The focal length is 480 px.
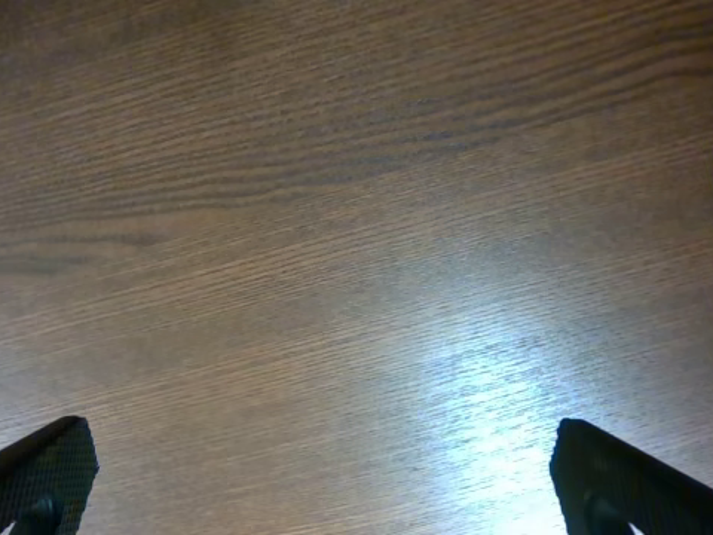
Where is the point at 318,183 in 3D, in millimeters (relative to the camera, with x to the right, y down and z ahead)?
(-18, -39, 225)

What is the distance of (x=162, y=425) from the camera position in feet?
0.828

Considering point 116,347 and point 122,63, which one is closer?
point 122,63

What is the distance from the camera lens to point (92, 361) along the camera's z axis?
0.784ft

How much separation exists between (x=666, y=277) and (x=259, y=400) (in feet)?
0.715

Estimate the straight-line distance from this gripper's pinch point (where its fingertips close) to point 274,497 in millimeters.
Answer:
205

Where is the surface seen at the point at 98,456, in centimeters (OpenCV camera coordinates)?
(-14.2, 10.5, 25.4)

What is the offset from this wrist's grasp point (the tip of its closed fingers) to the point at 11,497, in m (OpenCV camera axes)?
(-0.044, 0.000, -0.027)

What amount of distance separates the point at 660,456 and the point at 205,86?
31.4 centimetres

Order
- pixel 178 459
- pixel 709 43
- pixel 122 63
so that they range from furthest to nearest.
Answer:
pixel 178 459 > pixel 709 43 > pixel 122 63

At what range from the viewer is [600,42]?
22.0 centimetres

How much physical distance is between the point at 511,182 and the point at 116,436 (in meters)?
0.243

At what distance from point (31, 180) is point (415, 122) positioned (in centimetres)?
18.0

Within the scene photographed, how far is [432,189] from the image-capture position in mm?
231

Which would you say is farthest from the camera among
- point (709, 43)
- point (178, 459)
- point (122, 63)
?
point (178, 459)

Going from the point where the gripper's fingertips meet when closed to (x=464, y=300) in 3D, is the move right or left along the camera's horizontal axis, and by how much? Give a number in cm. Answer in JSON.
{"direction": "right", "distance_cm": 6.2}

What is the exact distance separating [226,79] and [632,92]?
18.3 cm

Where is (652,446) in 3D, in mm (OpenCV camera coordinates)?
(166, 101, 284)

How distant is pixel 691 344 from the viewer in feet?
0.876

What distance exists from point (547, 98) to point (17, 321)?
27.8 centimetres

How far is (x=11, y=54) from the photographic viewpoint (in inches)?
7.76

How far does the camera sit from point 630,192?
0.241m

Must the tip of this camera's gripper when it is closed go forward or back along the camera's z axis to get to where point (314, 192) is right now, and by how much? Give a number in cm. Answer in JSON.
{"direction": "forward", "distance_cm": 13.2}

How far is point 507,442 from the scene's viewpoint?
0.901ft

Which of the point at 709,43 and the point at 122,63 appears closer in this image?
the point at 122,63

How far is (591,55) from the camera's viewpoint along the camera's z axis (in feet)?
0.726
